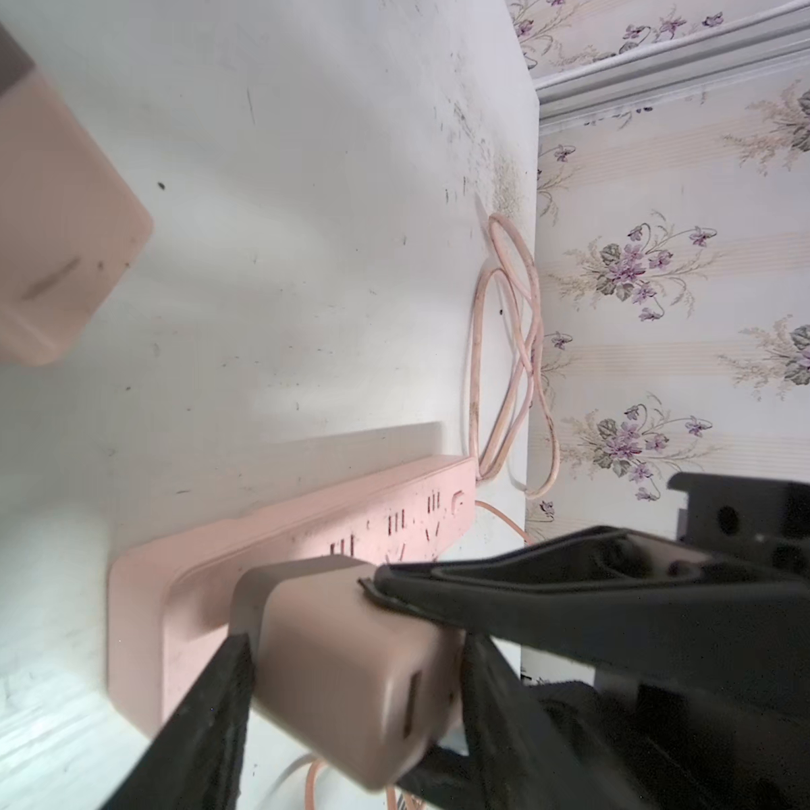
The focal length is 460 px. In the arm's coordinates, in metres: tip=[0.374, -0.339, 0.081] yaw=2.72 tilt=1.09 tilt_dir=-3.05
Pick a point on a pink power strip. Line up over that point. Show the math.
Pink power strip: pixel (395, 516)
Going straight down, the gripper lands at: (220, 608)
Error right in the image ~ 0.098 m
Error up in the image ~ 0.000 m
Image right, in the arm's axes = (cos(yaw), sin(yaw)) = (cos(2.72), sin(2.72)) = (-0.912, 0.409)
Image up, in the arm's axes = (-sin(yaw), cos(yaw)) = (-0.409, -0.912)
Move = error right * image right + error up * image up = 0.098 * (-0.912, 0.409) + 0.000 * (-0.409, -0.912) = (-0.089, 0.040) m
Goal = tip + move = (0.374, -0.339) + (-0.089, 0.040) = (0.285, -0.299) m
Length of the move = sqrt((-0.089)**2 + 0.040**2) = 0.098 m
Lined up before moving (within 0.02 m)? 0.098 >= 0.02, so no
